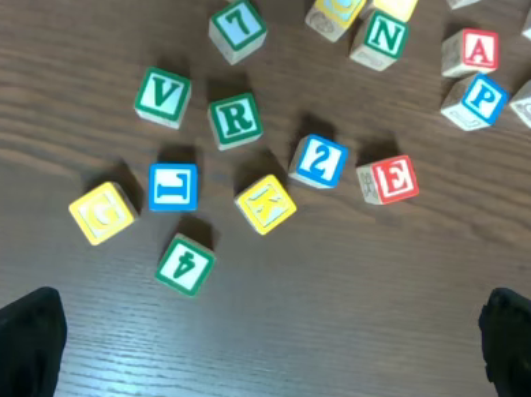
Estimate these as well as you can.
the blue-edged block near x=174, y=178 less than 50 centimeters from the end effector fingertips yes
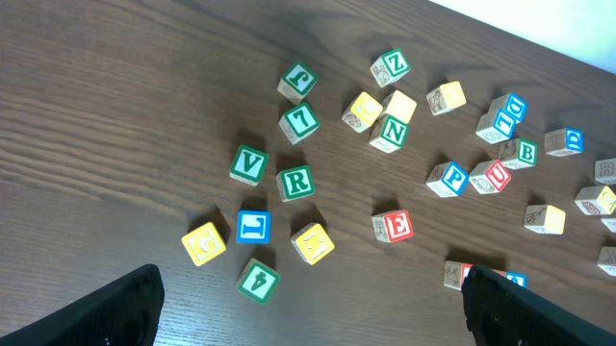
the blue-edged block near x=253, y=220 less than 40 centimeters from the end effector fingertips yes
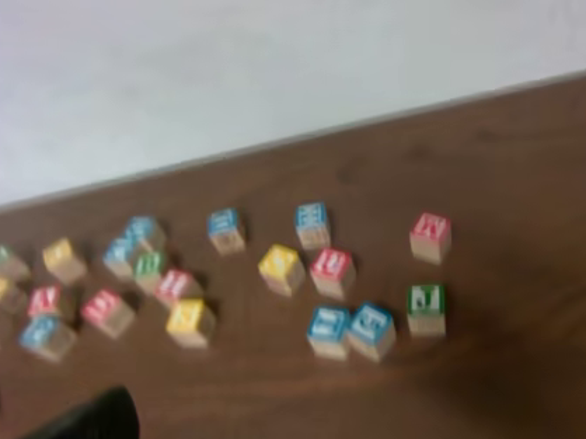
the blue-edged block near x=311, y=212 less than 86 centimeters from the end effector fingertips yes
